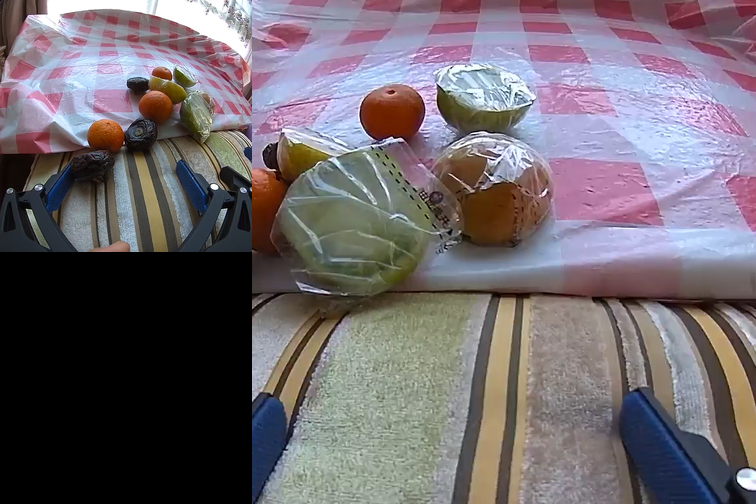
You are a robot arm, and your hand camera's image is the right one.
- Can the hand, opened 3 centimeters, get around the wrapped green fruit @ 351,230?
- no
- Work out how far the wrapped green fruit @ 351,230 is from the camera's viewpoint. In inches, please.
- around 5.9 inches
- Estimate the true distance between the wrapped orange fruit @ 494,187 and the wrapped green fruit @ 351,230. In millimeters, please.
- around 63 millimeters
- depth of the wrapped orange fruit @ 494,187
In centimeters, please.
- around 16.8 centimeters
